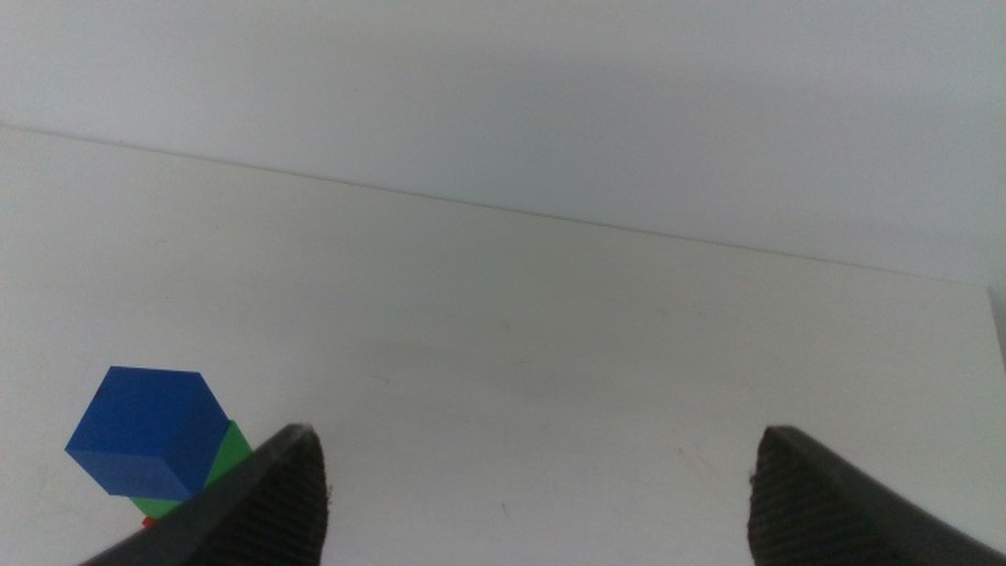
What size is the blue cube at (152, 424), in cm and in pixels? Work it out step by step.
True size: about 7.8 cm
Edges: (123, 494), (174, 372)
Size in pixels = sqrt((174 - 123)^2 + (494 - 372)^2) = 132 px
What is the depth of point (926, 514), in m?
0.088
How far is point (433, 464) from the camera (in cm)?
50.6
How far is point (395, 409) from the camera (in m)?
0.538
